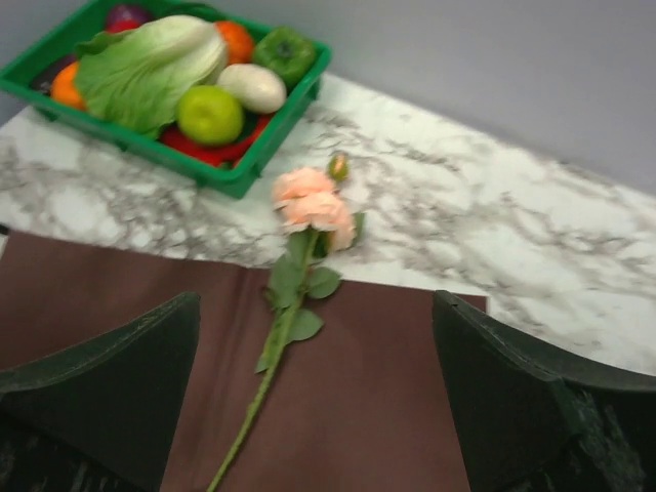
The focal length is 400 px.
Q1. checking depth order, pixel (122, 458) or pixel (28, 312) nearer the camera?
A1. pixel (122, 458)

